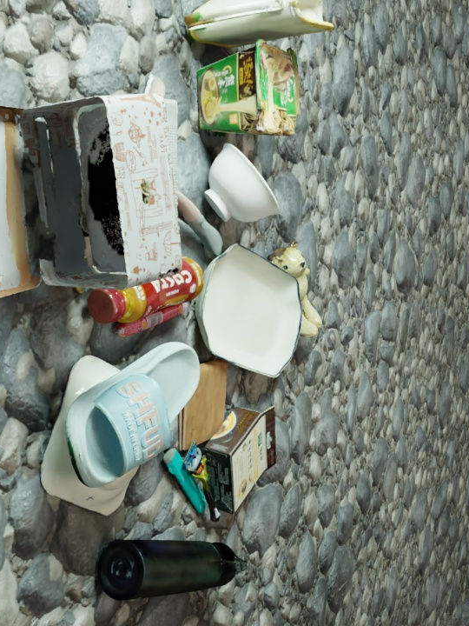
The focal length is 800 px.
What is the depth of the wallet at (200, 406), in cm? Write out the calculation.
Edge pixels: (206, 361), (199, 444)
True span parallel to the image plane ≈ 11.3 cm
Span in the image = √((206 - 199)² + (444 - 361)²) = 83 px
Distance from the camera = focal length · true span / span in the image = 800 · 11.3 / 83 = 108.9 cm
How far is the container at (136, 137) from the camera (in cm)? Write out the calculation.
Edge pixels: (151, 80), (151, 205)
True span parallel to the image plane ≈ 13.3 cm
Span in the image = 205 - 80 = 125 px
Distance from the camera = focal length · true span / span in the image = 800 · 13.3 / 125 = 85.1 cm
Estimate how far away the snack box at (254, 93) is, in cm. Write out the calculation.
Edge pixels: (196, 86), (299, 86)
True span parallel to the image plane ≈ 13.6 cm
Span in the image = 299 - 196 = 103 px
Distance from the camera = focal length · true span / span in the image = 800 · 13.6 / 103 = 105.6 cm
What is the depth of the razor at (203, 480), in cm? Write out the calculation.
Edge pixels: (188, 448), (220, 515)
True span parallel to the image plane ≈ 10.1 cm
Span in the image = √((220 - 188)² + (515 - 448)²) = 74 px
Distance from the camera = focal length · true span / span in the image = 800 · 10.1 / 74 = 109.2 cm
